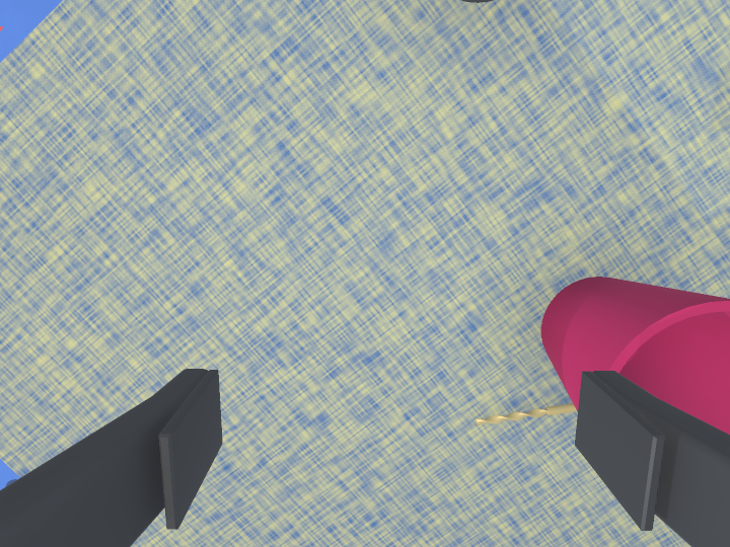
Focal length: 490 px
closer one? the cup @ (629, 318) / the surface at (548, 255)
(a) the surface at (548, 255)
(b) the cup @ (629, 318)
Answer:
(b)
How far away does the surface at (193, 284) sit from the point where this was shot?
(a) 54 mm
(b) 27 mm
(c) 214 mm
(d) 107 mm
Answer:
(c)
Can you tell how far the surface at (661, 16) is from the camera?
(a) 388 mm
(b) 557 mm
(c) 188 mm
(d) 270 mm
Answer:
(c)
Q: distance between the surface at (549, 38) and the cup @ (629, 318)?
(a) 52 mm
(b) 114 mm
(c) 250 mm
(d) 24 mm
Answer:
(b)
